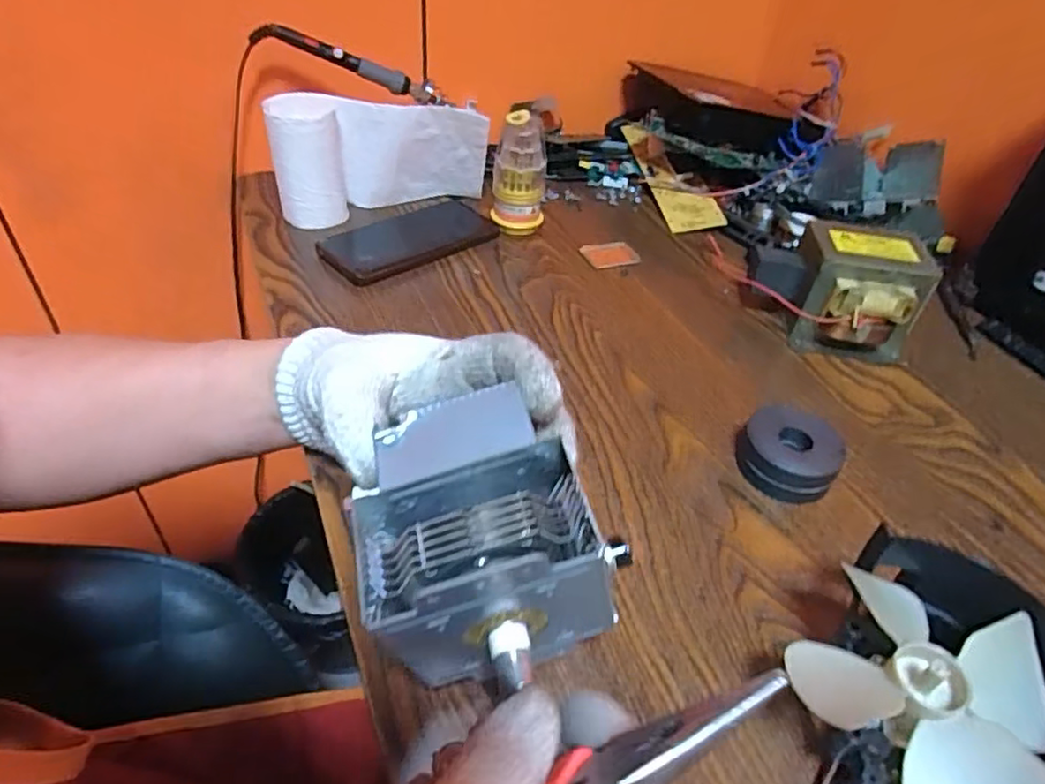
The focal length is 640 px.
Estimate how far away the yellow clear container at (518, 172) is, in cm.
61.9
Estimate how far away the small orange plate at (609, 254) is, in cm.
62.2
